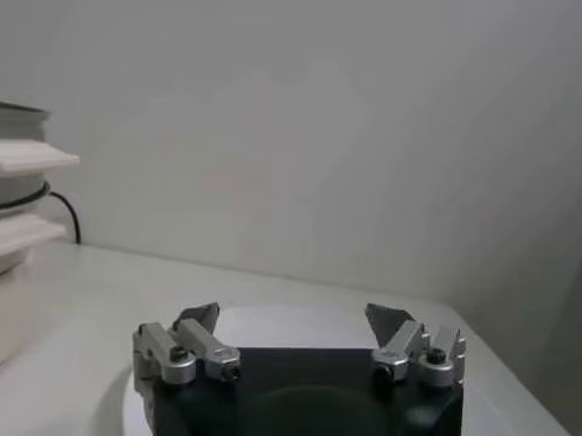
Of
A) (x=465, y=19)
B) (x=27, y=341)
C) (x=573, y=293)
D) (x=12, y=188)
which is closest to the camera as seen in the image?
(x=12, y=188)

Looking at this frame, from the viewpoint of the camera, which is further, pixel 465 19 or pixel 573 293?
pixel 573 293

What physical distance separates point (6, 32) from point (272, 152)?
0.44 meters

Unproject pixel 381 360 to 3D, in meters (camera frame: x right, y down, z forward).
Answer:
(0.034, 0.053, 0.148)

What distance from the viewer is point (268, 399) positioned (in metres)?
0.13

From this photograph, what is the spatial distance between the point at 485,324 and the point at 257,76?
554mm

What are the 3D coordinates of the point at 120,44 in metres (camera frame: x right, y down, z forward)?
(-0.256, -0.260, 0.579)

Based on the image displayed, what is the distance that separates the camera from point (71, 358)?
351 millimetres

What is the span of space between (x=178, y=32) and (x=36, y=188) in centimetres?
35.2

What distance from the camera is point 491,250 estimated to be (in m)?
0.65

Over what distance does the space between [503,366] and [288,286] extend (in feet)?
1.01

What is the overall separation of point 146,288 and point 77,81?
0.34 metres

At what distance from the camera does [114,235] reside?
25.37 inches

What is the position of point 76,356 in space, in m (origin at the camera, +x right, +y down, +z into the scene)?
(-0.201, 0.129, 0.356)

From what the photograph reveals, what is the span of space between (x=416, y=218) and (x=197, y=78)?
40.4 cm

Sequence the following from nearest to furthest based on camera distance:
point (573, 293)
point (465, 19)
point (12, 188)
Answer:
1. point (12, 188)
2. point (465, 19)
3. point (573, 293)

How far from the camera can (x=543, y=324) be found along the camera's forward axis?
2.219ft

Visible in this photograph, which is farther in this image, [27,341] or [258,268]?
[258,268]

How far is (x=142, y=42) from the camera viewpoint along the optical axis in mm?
578

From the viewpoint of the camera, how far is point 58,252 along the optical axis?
1.937 feet

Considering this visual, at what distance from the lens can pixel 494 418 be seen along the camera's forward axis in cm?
33.4

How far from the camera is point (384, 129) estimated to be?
604 millimetres

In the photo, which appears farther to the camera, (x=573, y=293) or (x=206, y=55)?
(x=573, y=293)
